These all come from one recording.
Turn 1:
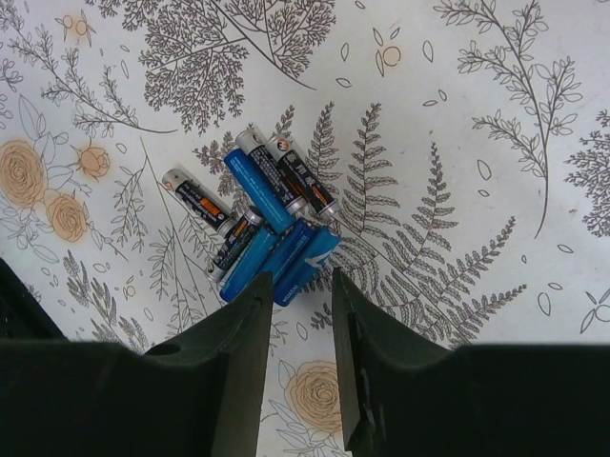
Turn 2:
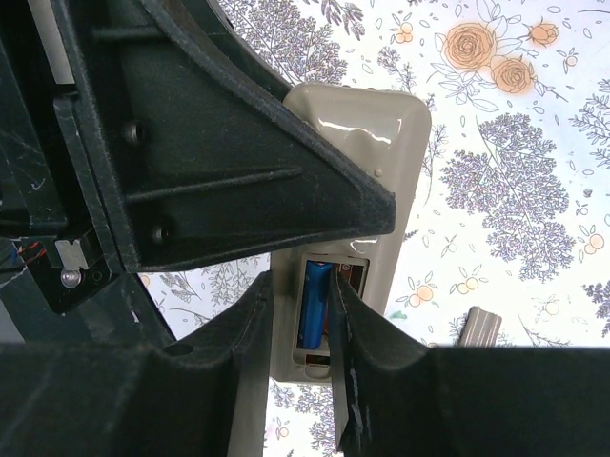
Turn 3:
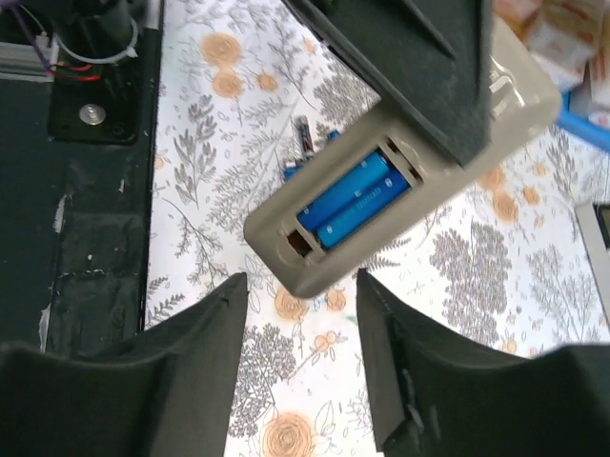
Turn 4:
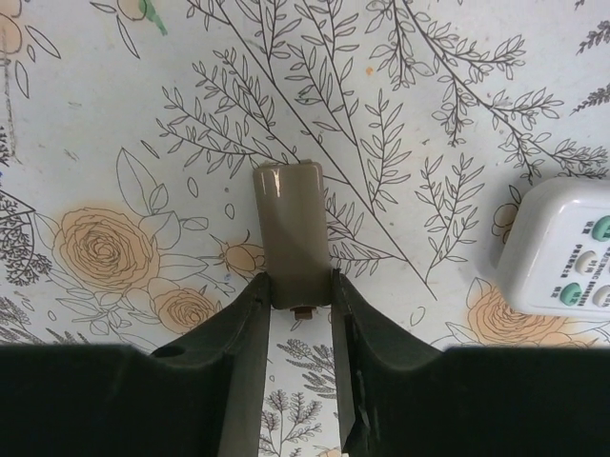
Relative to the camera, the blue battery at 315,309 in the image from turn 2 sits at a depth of 145 millimetres.
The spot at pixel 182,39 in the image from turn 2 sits 84 millimetres from the camera.
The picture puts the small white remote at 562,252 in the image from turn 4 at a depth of 119 millimetres.
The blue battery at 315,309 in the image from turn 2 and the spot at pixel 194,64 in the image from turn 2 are 94 millimetres apart.
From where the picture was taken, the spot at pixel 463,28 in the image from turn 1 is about 141 millimetres away.
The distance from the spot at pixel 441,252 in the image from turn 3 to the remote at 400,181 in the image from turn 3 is 236 millimetres.
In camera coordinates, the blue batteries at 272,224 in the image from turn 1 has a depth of 168 millimetres.
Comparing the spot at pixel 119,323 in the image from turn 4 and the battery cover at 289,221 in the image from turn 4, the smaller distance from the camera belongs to the battery cover at 289,221 in the image from turn 4.
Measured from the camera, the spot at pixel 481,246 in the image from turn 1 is 153 millimetres away.
